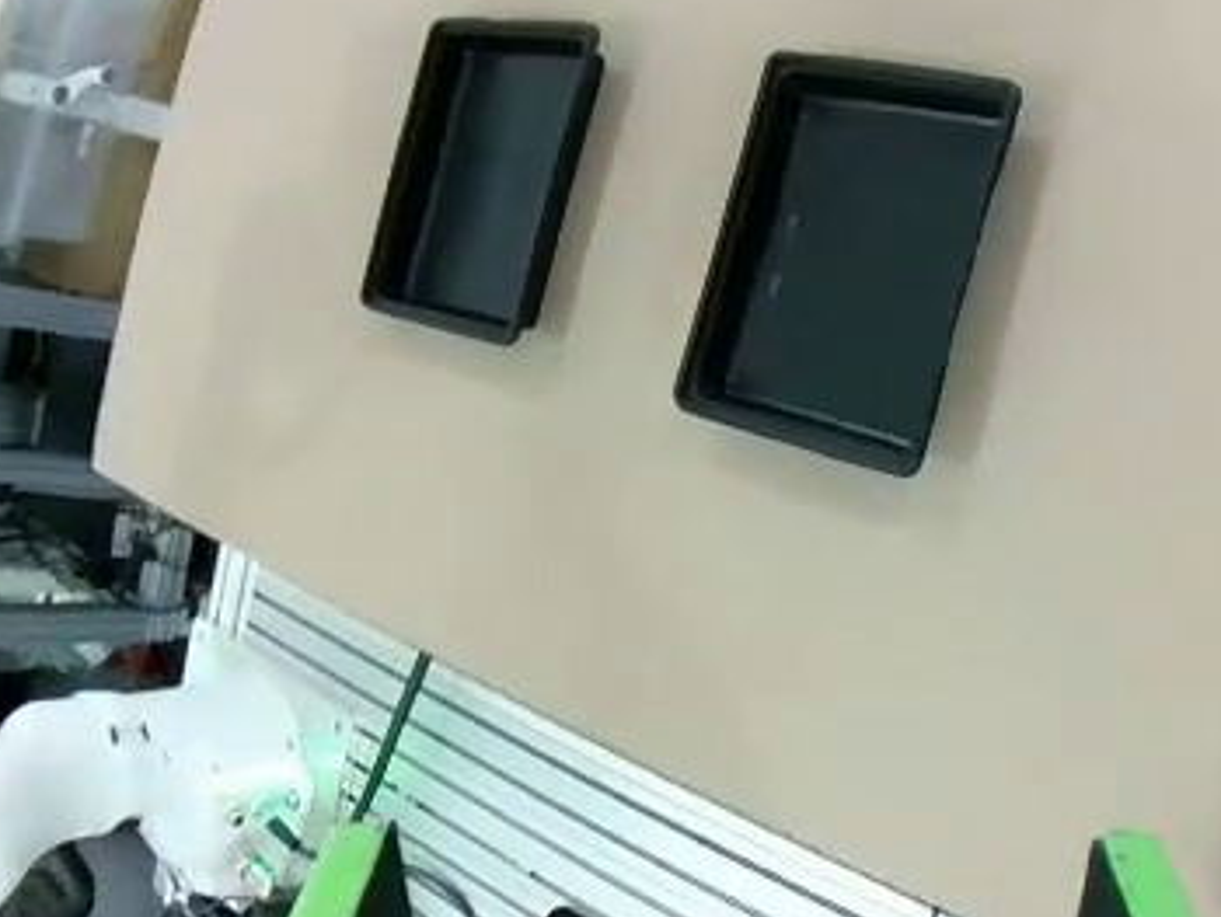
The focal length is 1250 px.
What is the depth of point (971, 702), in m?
0.573
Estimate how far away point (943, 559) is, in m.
0.583
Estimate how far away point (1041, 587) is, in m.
0.556
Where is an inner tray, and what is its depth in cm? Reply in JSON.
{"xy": [870, 162], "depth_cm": 60.6}
